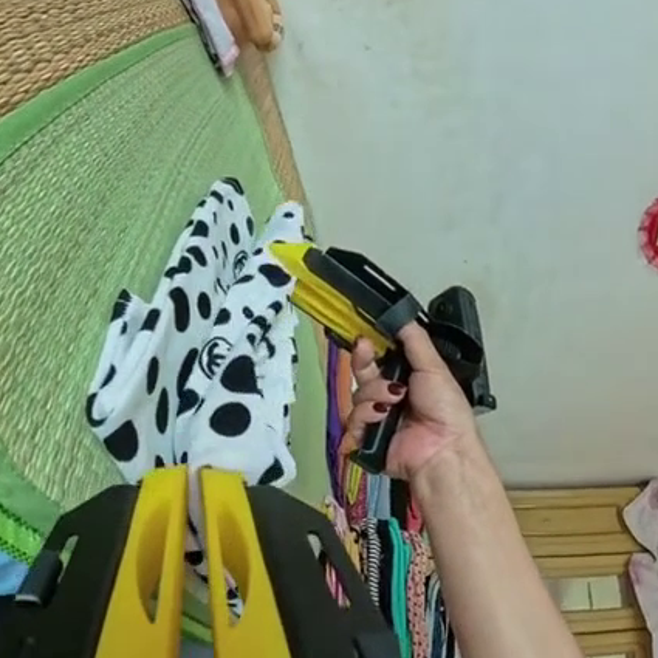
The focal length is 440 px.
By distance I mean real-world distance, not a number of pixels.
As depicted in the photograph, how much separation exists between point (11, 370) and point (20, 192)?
0.11 m

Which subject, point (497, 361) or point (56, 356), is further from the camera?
point (497, 361)

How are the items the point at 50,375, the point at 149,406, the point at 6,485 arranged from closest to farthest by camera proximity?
1. the point at 6,485
2. the point at 50,375
3. the point at 149,406

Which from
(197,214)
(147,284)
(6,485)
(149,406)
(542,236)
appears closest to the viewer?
(6,485)

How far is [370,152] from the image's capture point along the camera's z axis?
148.9 cm

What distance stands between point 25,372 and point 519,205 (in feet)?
5.61

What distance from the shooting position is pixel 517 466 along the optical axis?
2.78 metres

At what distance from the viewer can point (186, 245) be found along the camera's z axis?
411mm

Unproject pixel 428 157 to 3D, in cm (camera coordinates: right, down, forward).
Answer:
(35.0, -58.5, 149.0)

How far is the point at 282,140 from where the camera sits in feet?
4.31

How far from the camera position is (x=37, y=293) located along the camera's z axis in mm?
212

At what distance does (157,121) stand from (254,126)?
59.1 cm

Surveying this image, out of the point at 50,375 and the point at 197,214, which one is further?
the point at 197,214

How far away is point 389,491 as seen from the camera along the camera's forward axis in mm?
2282

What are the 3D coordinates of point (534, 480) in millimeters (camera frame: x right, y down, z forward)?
(1519, 937, 2906)

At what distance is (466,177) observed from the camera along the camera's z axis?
1532 millimetres

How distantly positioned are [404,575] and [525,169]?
140.0 centimetres

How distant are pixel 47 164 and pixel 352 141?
1.34 metres

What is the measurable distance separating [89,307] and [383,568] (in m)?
1.24

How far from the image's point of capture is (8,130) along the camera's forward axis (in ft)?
0.69

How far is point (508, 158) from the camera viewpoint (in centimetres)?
147.0

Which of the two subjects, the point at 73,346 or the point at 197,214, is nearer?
the point at 73,346

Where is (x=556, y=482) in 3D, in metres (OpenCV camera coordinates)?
(1.699, 0.937, 2.904)
